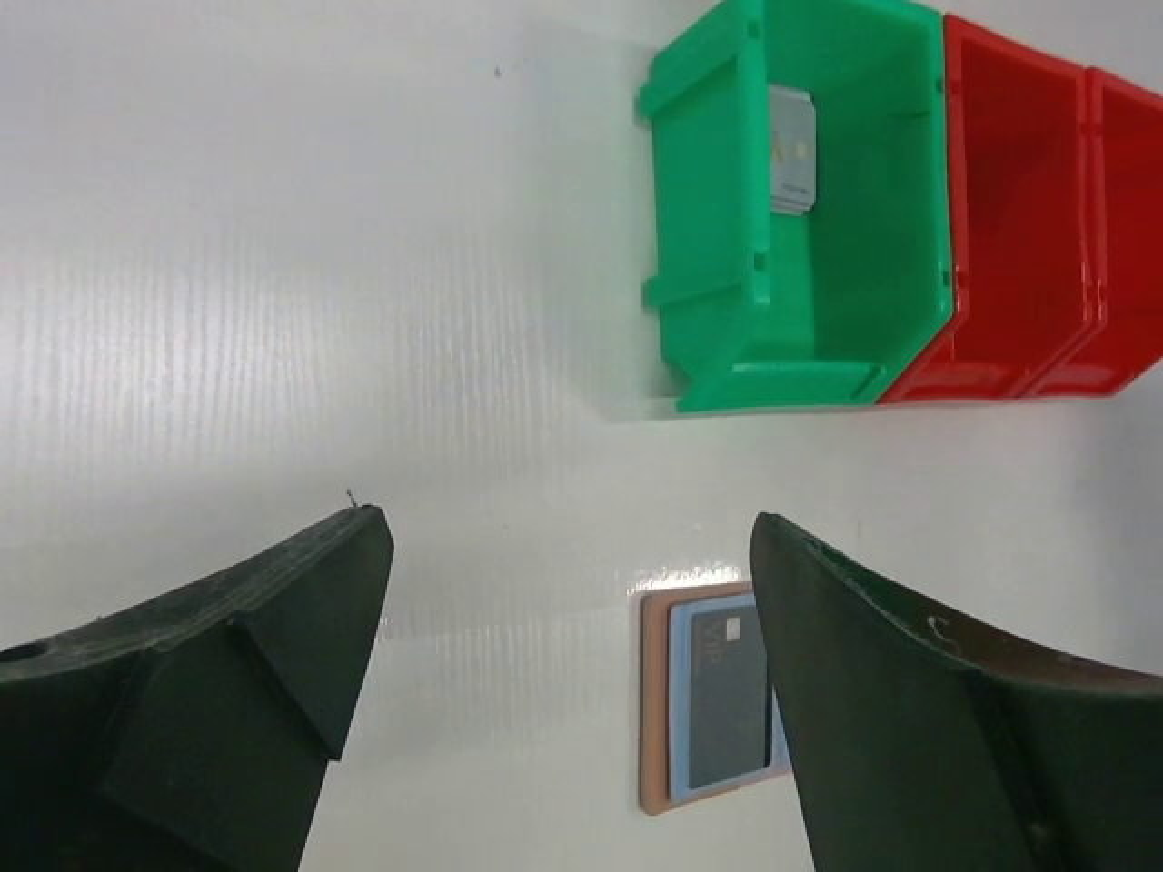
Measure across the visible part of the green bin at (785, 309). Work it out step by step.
Actual size ≈ 13.2 cm
Edge pixels: (656, 208), (945, 197)
Size in pixels = √((945 − 656)² + (208 − 197)²) = 289 px
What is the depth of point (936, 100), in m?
0.32
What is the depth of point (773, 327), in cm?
37.2
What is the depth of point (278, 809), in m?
0.10
